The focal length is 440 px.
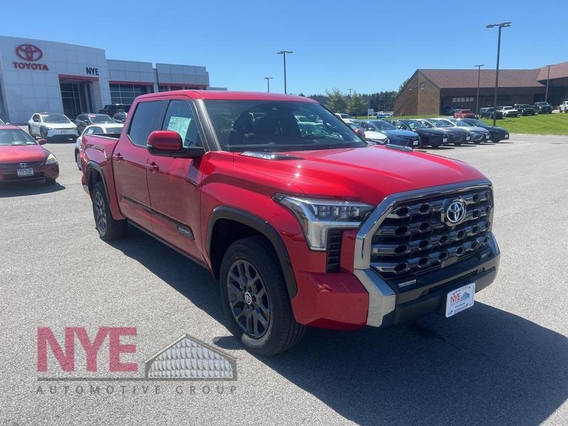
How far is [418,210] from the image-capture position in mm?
2727

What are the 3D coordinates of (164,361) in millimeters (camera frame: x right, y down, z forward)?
(-887, 1104, 3256)

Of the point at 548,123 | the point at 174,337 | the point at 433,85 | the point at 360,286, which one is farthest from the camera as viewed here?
the point at 433,85

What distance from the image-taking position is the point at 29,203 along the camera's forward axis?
8.88 m

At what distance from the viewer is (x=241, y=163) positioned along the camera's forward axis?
3.28 m

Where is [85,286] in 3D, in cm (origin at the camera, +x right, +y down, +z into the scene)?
(-209, 77, 460)

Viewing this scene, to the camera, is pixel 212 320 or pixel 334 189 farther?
pixel 212 320

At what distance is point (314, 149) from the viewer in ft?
12.7

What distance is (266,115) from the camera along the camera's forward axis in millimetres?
4195

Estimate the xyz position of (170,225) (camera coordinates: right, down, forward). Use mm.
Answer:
(-1098, 122, 4227)

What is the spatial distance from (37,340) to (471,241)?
11.4 ft

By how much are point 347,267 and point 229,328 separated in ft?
4.86

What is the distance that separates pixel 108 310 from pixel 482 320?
11.1 feet

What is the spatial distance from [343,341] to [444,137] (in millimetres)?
22207

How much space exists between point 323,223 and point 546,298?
2.97 metres

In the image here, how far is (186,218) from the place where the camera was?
12.7 ft

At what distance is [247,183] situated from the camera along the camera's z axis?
311 cm

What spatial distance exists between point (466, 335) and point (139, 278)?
11.0 feet

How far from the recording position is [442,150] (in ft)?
74.0

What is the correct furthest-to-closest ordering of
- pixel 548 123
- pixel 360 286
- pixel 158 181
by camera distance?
pixel 548 123 > pixel 158 181 > pixel 360 286

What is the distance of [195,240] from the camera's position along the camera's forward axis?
3773 millimetres

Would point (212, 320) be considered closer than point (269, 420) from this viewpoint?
No

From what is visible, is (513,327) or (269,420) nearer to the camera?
(269,420)
